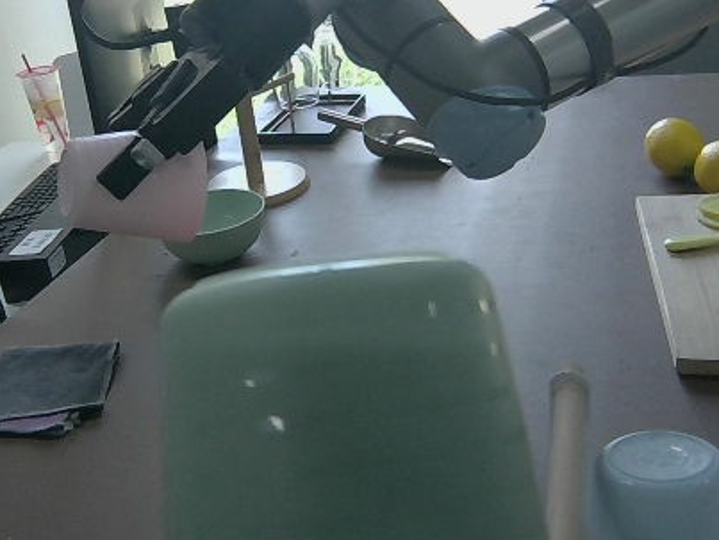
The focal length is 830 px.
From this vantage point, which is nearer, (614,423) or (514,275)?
(614,423)

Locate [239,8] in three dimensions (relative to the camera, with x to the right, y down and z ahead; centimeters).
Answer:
(-7.4, -16.3, 50.5)

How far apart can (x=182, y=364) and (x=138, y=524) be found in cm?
56.5

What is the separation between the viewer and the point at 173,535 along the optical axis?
0.097m

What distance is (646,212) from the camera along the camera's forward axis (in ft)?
3.111

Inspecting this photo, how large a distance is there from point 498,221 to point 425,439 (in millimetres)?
926

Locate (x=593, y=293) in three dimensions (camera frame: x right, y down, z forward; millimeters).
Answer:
(229, 22, 835)

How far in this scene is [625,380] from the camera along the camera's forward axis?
0.706m

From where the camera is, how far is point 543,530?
0.322 ft

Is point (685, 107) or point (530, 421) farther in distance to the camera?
point (685, 107)

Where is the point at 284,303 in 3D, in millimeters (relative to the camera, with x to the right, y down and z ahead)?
(-8, 4, 93)

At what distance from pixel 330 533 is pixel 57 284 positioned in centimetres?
95.2

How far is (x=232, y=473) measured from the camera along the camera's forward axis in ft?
0.310

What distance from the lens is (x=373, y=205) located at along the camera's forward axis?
3.565 feet

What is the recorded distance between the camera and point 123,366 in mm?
803

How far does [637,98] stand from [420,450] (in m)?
1.364

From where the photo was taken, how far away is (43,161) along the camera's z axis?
175.1 cm

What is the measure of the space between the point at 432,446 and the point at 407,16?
20.31 inches

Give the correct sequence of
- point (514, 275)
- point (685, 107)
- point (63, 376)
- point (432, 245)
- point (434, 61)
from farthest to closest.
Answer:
point (685, 107)
point (432, 245)
point (514, 275)
point (63, 376)
point (434, 61)

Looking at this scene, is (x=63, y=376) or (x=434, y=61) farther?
(x=63, y=376)

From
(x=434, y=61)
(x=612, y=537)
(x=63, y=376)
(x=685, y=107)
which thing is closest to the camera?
(x=612, y=537)

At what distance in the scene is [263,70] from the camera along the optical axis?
519 millimetres
